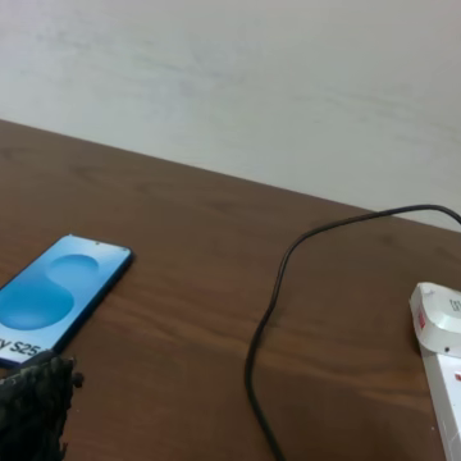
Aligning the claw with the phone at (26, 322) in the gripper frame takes 7.1 in to the left and 4.8 in down.
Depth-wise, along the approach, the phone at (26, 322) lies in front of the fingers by 7.1 in.
